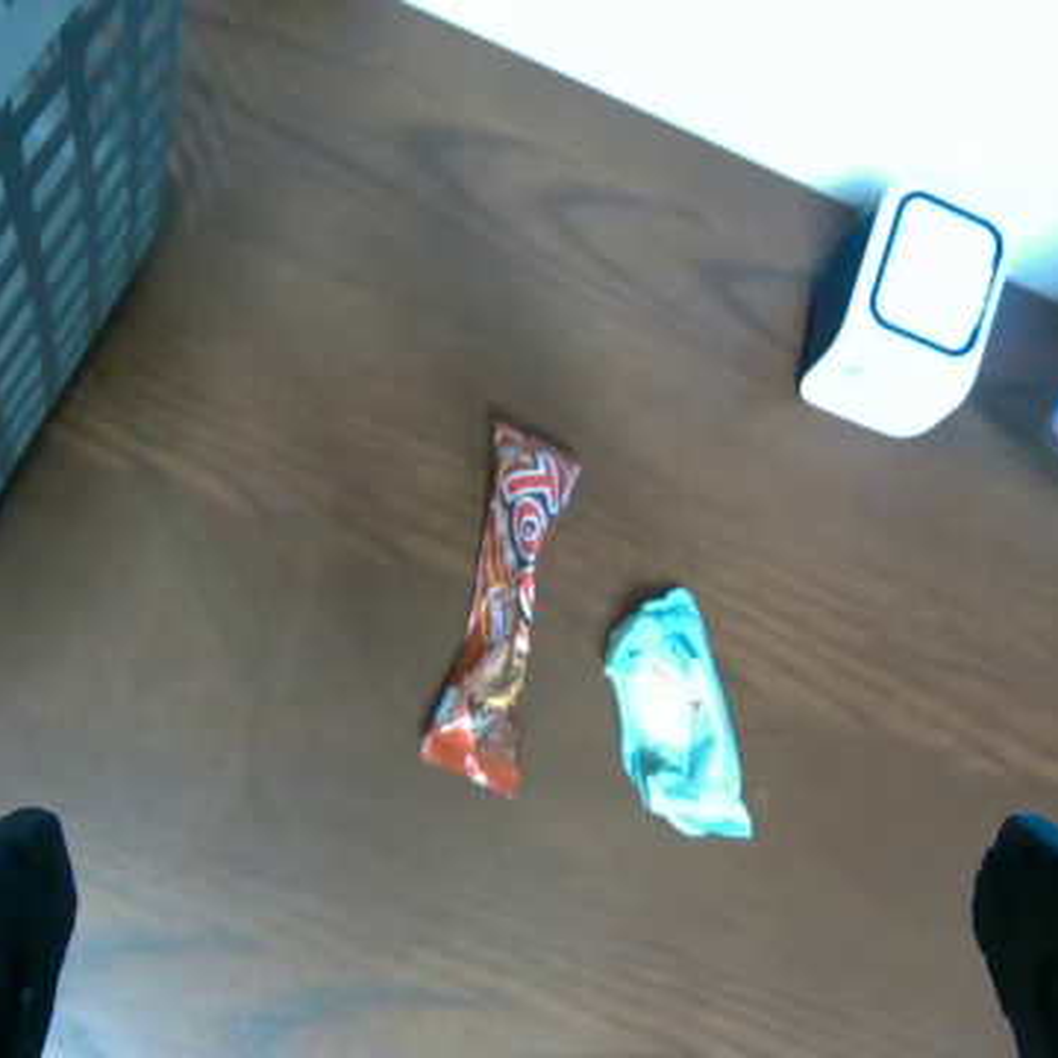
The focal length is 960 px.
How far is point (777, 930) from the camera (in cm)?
47.9
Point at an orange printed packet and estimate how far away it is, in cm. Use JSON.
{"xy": [468, 745], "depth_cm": 45.2}
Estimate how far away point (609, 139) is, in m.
0.611
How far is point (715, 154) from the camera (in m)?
0.633
